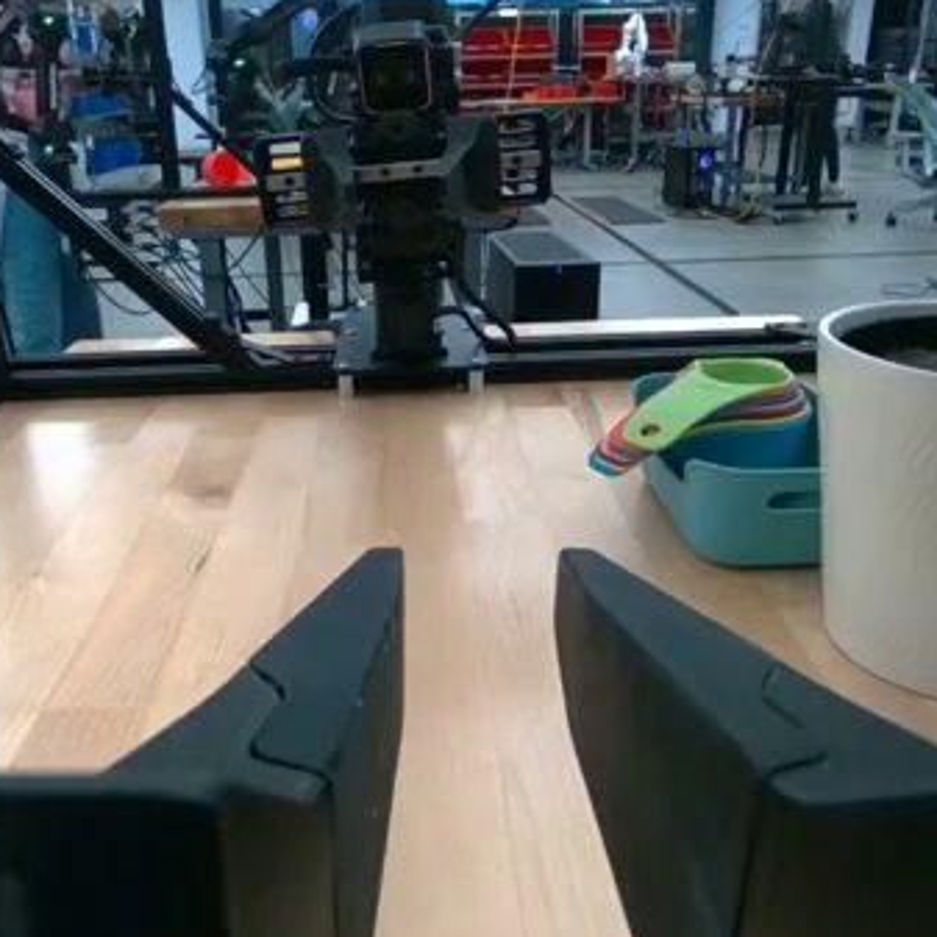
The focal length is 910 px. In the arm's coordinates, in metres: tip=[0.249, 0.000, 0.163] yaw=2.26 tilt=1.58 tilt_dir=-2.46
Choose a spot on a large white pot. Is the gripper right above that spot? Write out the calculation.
Large white pot: at (930, 493)
Going straight down, the gripper lands: below the image
Error right in the image ≈ 0.185 m
Error up in the image ≈ 0.215 m
Image right, in the arm's axes = (cos(yaw), sin(yaw)) = (cos(2.26), sin(2.26)) = (-0.636, 0.772)
Image up, in the arm's axes = (-sin(yaw), cos(yaw)) = (-0.772, -0.636)
Move = error right × image right + error up × image up = 0.185 × (-0.636, 0.772) + 0.215 × (-0.772, -0.636) = (-0.284, 0.006) m
Goal = tip + move = (0.249, 0.000) + (-0.284, 0.006) = (-0.035, 0.006) m
Distance to move = √((-0.284)² + 0.006²) = 0.284 m
Lined up (within 0.02 m)? 0.284 ≥ 0.02, so no
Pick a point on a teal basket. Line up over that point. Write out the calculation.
Teal basket: at (738, 515)
Going straight down, the gripper lands: below the image
Error right in the image ≈ 0.153 m
Error up in the image ≈ 0.318 m
Image right, in the arm's axes = (cos(yaw), sin(yaw)) = (cos(2.26), sin(2.26)) = (-0.636, 0.772)
Image up, in the arm's axes = (-sin(yaw), cos(yaw)) = (-0.772, -0.636)
Move = error right × image right + error up × image up = 0.153 × (-0.636, 0.772) + 0.318 × (-0.772, -0.636) = (-0.343, -0.084) m
Goal = tip + move = (0.249, 0.000) + (-0.343, -0.084) = (-0.094, -0.084) m
Distance to move = √((-0.343)² + (-0.084)²) = 0.353 m
Already lined up (within 0.02 m)? 0.353 ≥ 0.02, so no
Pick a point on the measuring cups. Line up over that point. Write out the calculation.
Measuring cups: at (707, 393)
Going straight down, the gripper lands: below the image
Error right in the image ≈ 0.149 m
Error up in the image ≈ 0.365 m
Image right, in the arm's axes = (cos(yaw), sin(yaw)) = (cos(2.26), sin(2.26)) = (-0.636, 0.772)
Image up, in the arm's axes = (-sin(yaw), cos(yaw)) = (-0.772, -0.636)
Move = error right × image right + error up × image up = 0.149 × (-0.636, 0.772) + 0.365 × (-0.772, -0.636) = (-0.377, -0.117) m
Goal = tip + move = (0.249, 0.000) + (-0.377, -0.117) = (-0.128, -0.117) m
Distance to move = √((-0.377)² + (-0.117)²) = 0.395 m
Already lined up (within 0.02 m)? 0.395 ≥ 0.02, so no
